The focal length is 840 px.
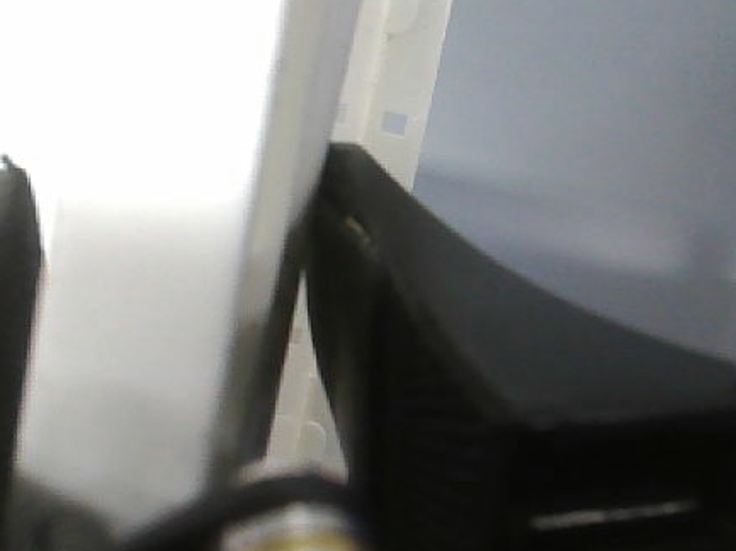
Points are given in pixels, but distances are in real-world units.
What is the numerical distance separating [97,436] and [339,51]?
0.057m

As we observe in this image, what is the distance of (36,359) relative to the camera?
0.312 feet

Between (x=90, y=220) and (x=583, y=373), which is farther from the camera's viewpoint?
(x=90, y=220)

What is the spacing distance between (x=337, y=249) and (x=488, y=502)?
5.4cm

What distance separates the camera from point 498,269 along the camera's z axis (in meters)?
0.089

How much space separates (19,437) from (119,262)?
2.2cm

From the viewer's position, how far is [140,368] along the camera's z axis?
0.302 feet

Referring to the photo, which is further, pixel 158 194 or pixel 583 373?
pixel 158 194

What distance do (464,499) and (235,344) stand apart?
3.8cm

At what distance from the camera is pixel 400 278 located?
85 mm

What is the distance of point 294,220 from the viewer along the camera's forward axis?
108 mm

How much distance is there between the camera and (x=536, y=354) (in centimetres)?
6.7

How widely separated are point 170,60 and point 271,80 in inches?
0.43

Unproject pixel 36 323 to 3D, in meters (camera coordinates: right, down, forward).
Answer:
(-0.039, 0.006, 0.100)

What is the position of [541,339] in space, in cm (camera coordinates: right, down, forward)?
(1.5, 0.5, 7.0)

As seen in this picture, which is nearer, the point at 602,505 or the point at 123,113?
the point at 602,505

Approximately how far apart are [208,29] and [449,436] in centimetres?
5.0

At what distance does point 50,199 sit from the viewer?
11.06 inches

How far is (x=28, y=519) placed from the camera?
3.59 inches

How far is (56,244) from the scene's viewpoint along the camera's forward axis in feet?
0.313

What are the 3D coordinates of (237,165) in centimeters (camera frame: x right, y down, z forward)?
(-1.4, -1.2, 9.1)
